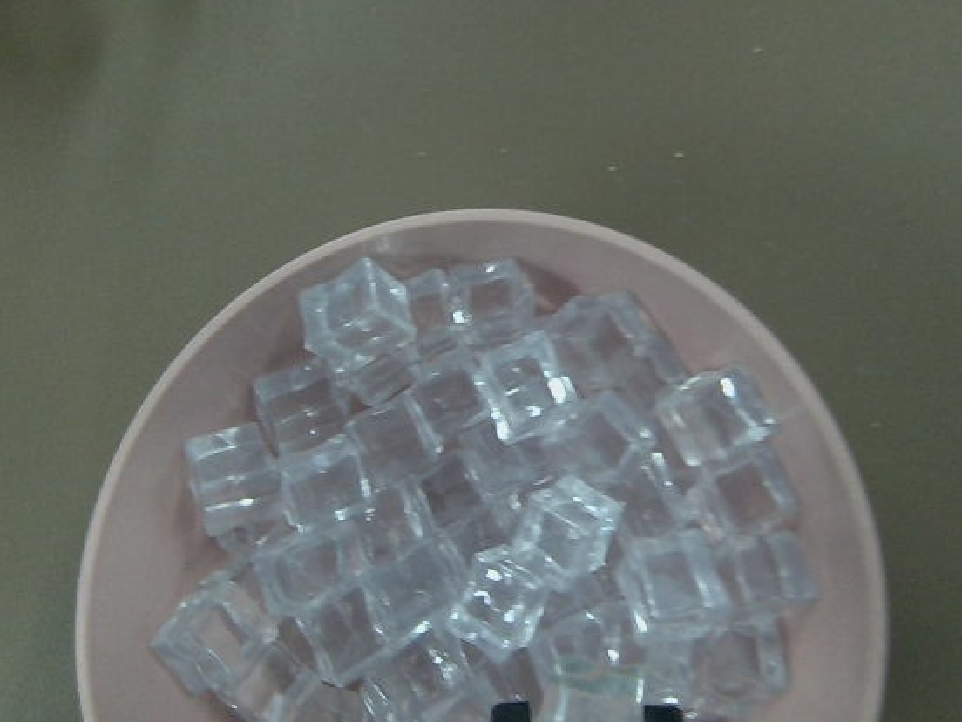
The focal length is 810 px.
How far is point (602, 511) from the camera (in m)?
0.23
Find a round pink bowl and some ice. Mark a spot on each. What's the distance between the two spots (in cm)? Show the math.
Round pink bowl: pixel (149, 550), depth ≈ 22.2 cm
Ice: pixel (713, 414), depth ≈ 22.4 cm
Offset across the image ≈ 16.0 cm
Depth offset = 22.4 - 22.2 = 0.2 cm
Distance = √(offset across the image² + depth offset²) = √(16.0² + 0.2²) = 16.0 cm
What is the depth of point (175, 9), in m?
0.34
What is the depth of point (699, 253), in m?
0.30
